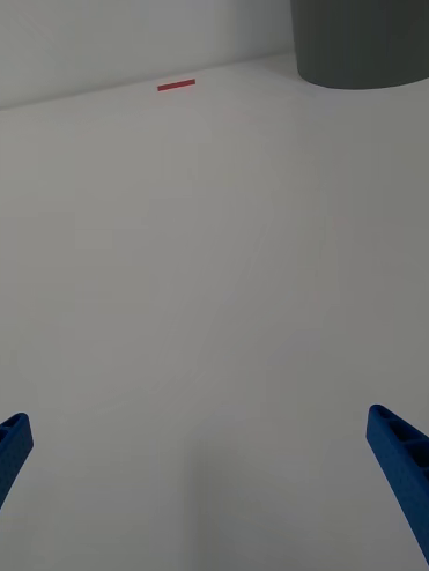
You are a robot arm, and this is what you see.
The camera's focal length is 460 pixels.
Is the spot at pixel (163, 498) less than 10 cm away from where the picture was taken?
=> nope
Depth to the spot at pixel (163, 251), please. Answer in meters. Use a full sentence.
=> The estimated depth of the spot at pixel (163, 251) from the camera is 0.292 m.
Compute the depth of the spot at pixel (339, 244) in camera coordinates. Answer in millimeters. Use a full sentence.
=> The z-distance from the camera to the spot at pixel (339, 244) is 271 mm.
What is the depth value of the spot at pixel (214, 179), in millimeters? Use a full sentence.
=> Seen from the camera, the spot at pixel (214, 179) lies at a depth of 355 mm.
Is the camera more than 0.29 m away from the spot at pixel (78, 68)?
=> yep
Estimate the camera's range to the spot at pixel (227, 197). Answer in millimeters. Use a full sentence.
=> The spot at pixel (227, 197) has a depth from the camera of 332 mm.
